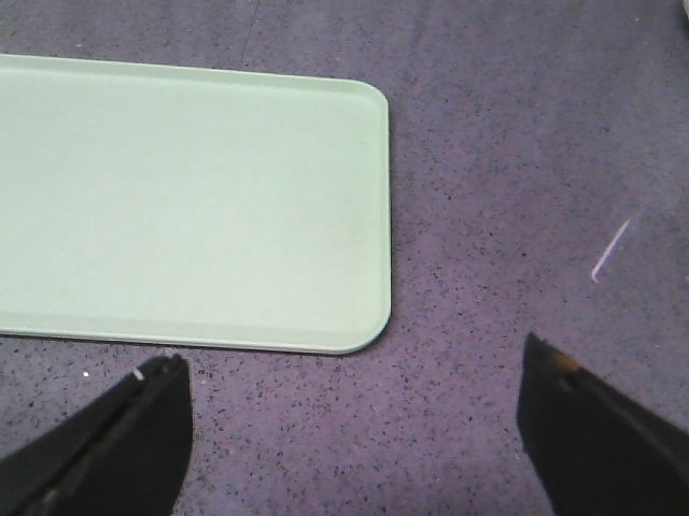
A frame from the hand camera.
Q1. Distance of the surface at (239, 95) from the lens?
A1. 454 millimeters

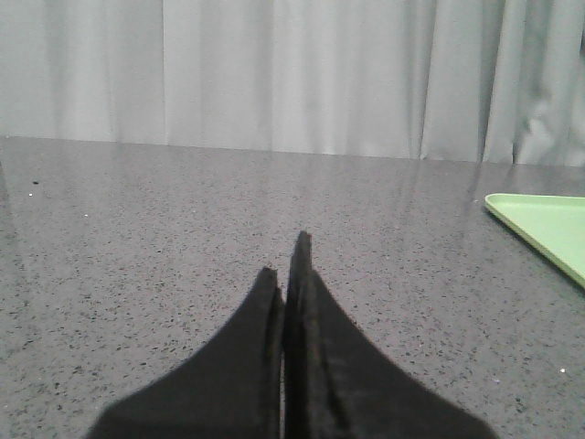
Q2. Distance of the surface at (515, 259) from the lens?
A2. 411 millimeters

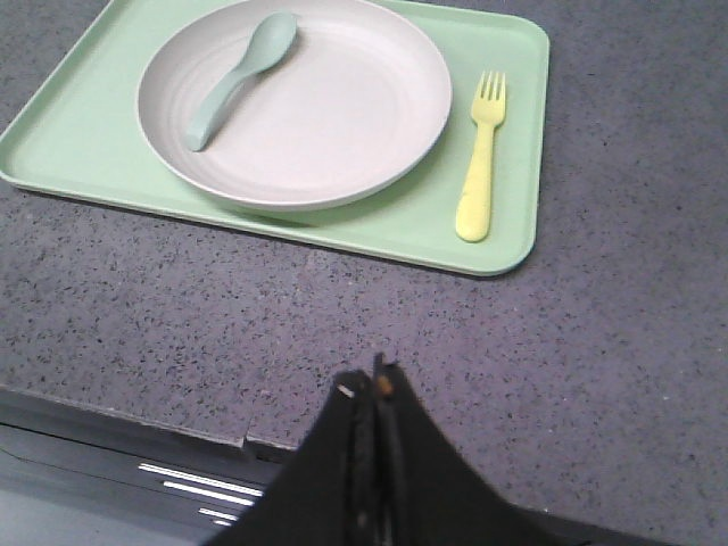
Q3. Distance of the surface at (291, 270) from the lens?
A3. 353 millimeters

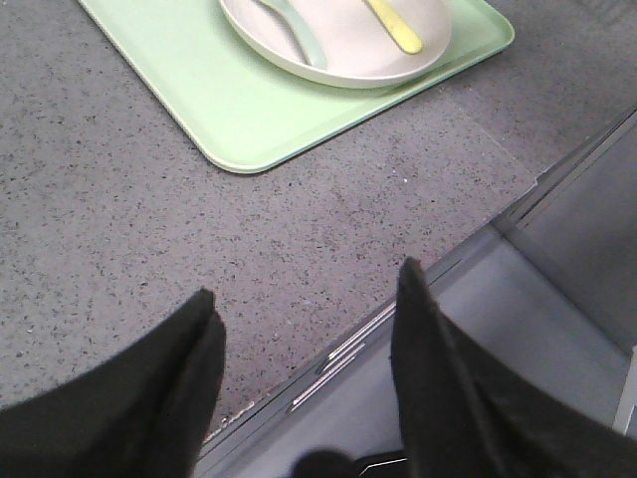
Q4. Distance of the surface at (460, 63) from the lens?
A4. 490 millimeters

